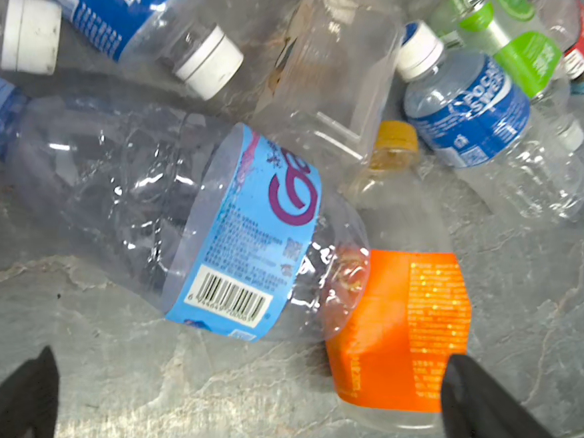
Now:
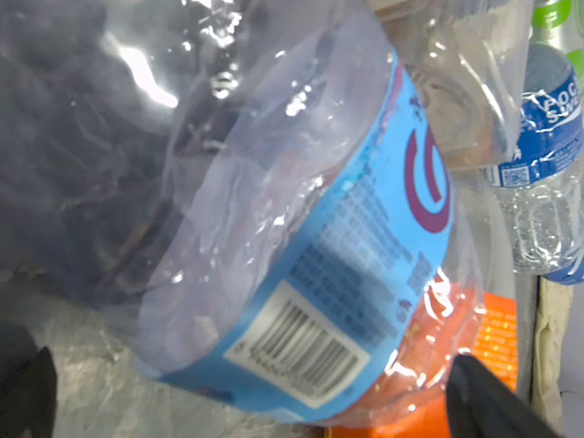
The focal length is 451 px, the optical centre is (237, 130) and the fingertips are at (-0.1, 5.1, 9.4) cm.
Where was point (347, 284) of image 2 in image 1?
[239, 261]
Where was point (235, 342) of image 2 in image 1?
[187, 295]
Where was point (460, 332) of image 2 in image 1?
[341, 277]
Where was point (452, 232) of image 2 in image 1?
[322, 221]
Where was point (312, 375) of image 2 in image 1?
[239, 308]
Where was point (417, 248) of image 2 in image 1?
[285, 235]
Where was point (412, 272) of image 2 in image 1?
[285, 249]
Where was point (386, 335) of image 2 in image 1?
[278, 284]
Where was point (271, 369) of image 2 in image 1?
[213, 306]
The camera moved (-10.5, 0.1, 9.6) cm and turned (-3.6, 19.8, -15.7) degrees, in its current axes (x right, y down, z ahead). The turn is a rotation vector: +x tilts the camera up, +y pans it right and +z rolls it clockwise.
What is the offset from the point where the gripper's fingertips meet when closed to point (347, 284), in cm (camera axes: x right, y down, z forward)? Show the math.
Same point in image 1: (239, 261)
Lens distortion: small
Without the rotation = (239, 261) rotated by (3.6, -19.8, 15.7) degrees = (45, 213)
Shift in x = 45 - 347 = -302 px
Pixels from centre = 45 - 237 = -192 px
Depth = (focal length × move right - pixels from centre × move ahead) / shift = (451 × (-10.5) - (-192) × 9.6) / (-302) = (-4735.5 - (-1843.2)) / (-302) = -2892.3 / (-302) = 9.6 cm
Right of the camera ≈ 2.3 cm
Down from the camera ≈ 3.1 cm
From the fingertips = (right, down, depth) - fingertips = (2.3, 3.1, 9.6) - (-0.1, 5.1, 9.4) = (2.4, -2.0, 0.2) cm
Between the fingers? maybe
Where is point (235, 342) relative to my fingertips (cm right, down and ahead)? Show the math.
Same point in image 1: (187, 295)
Lens distortion: small
Without the rotation = (187, 295) rotated by (3.6, -19.8, 15.7) degrees = (-25, 238)
Shift in x = -25 - 235 = -260 px
Pixels from centre = -25 - 237 = -262 px
Depth = (focal length × move right - pixels from centre × move ahead) / shift = (451 × (-10.5) - (-262) × 9.6) / (-260) = (-4735.5 - (-2515.2)) / (-260) = -2220.3 / (-260) = 8.5 cm
Right of the camera ≈ 0.0 cm
Down from the camera ≈ 3.8 cm
From the fingertips = (right, down, depth) - fingertips = (0.0, 3.8, 8.5) - (-0.1, 5.1, 9.4) = (0.1, -1.3, -0.9) cm
Between the fingers? maybe
